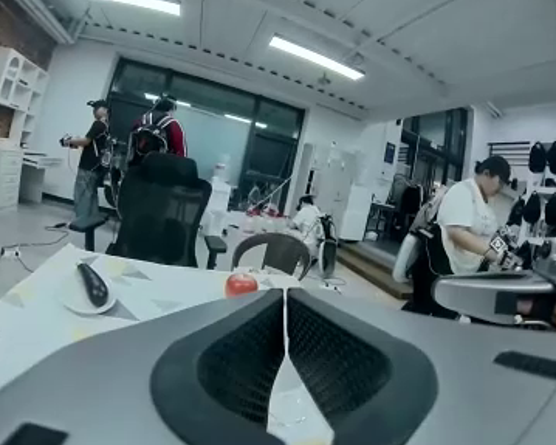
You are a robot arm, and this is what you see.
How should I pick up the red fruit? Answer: Grip it gently around its sides so it doesn't bruise or roll away.
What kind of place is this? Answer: It is an indoor workspace with white walls, large dark windows and ceiling lights.
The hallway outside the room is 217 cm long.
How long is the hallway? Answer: 217 cm
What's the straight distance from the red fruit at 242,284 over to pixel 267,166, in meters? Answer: 3.85
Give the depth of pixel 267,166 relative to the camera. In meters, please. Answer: 4.21
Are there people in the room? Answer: Yes, several people.
